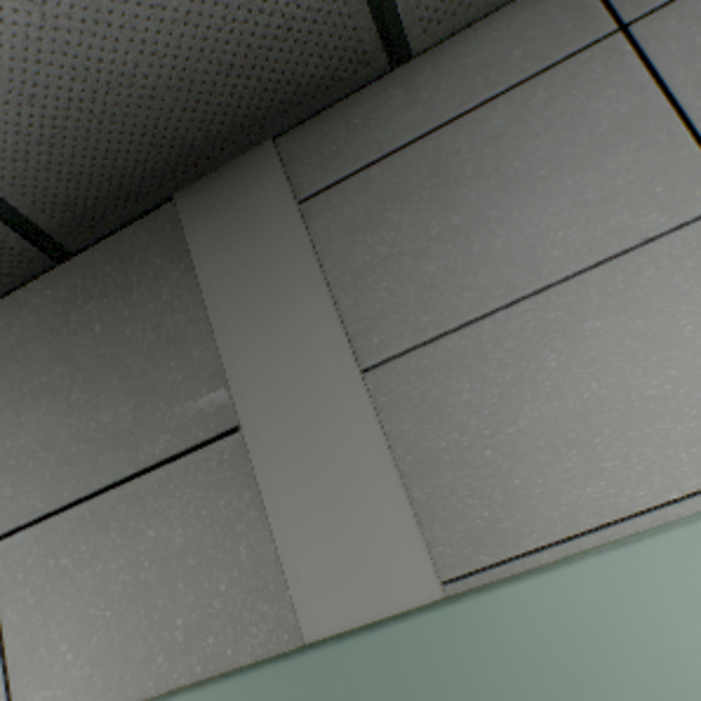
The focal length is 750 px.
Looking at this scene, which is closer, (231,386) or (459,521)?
(459,521)

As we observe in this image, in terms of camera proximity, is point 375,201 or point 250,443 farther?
point 375,201

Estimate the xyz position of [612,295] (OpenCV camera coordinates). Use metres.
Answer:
(0.50, -0.09, 1.57)

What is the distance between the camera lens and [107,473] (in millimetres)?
1777

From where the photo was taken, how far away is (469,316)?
1645mm

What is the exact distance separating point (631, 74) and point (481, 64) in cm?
33

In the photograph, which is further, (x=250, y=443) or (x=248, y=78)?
(x=248, y=78)

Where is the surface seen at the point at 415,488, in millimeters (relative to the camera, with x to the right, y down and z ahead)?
(125, 288, 1531)

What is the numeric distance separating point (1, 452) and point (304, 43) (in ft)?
4.13

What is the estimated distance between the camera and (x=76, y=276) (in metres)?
2.05

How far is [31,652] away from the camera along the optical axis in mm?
1648

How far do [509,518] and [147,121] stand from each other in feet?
3.94

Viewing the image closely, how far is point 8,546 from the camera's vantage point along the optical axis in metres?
1.78

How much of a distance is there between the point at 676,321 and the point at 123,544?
126 centimetres

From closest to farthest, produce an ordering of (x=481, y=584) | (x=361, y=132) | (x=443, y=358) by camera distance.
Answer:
(x=481, y=584) < (x=443, y=358) < (x=361, y=132)

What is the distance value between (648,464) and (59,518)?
1.32m

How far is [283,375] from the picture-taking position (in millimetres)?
1699

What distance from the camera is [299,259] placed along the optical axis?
180 centimetres

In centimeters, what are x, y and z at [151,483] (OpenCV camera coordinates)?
(-48, 32, 173)

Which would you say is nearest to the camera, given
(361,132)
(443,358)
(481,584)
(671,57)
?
(481,584)

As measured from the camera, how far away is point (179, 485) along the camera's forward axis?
1.70 m

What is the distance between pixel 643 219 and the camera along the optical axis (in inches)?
63.6

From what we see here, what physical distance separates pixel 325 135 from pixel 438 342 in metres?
0.65
